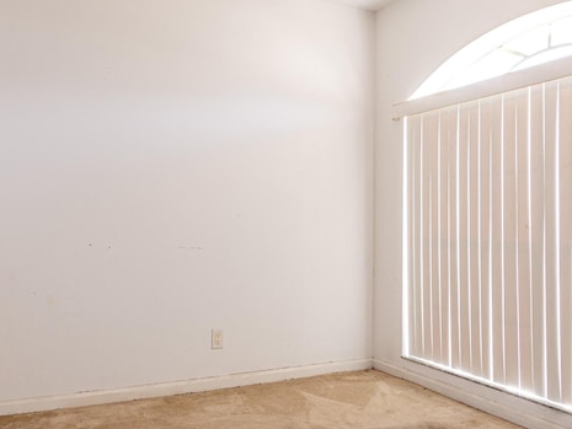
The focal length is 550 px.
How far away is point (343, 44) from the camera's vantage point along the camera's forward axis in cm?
376

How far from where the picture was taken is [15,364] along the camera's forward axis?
9.13 ft

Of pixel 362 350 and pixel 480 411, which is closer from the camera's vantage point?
pixel 480 411

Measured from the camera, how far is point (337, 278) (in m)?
3.73

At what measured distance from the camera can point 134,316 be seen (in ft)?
10.1

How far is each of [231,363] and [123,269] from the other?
89 centimetres

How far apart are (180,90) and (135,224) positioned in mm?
834

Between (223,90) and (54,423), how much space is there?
2.07 metres

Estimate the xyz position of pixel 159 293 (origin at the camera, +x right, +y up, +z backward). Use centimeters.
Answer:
(-74, -46, -314)

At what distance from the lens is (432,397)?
3.20 metres

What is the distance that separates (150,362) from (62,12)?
6.55ft

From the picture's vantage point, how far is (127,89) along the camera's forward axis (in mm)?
3055

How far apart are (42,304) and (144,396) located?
775 mm

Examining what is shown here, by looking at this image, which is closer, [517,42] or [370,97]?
[517,42]

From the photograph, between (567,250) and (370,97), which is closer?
(567,250)

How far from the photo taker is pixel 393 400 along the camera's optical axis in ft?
10.3

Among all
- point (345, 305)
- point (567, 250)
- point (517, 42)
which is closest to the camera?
point (567, 250)

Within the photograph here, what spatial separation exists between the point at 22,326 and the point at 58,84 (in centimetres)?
130

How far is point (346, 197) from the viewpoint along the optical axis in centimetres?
376

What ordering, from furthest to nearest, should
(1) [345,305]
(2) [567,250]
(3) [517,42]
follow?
(1) [345,305], (3) [517,42], (2) [567,250]

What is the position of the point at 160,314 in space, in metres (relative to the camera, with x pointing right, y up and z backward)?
(-0.73, -0.58, -3.14)

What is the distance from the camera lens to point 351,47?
3.79 m

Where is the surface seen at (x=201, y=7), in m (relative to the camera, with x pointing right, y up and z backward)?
(-0.51, 1.24, -3.26)
